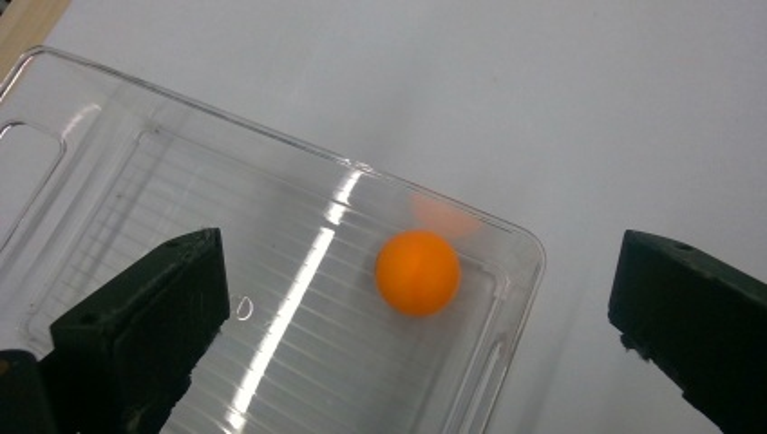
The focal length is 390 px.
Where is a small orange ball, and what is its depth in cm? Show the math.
Position in the image: (416, 264)
Endpoints: (377, 273), (460, 273)
Apparent size = 460 - 377 = 83 px
Physical size ~ 3.8 cm
Distance = focal length * physical size / apparent size = 390 * 3.8 / 83 = 17.9 cm
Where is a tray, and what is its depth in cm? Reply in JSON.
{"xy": [134, 167], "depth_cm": 26.0}
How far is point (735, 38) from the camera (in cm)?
22.0
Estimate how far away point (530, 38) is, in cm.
24.0
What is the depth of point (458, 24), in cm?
25.1
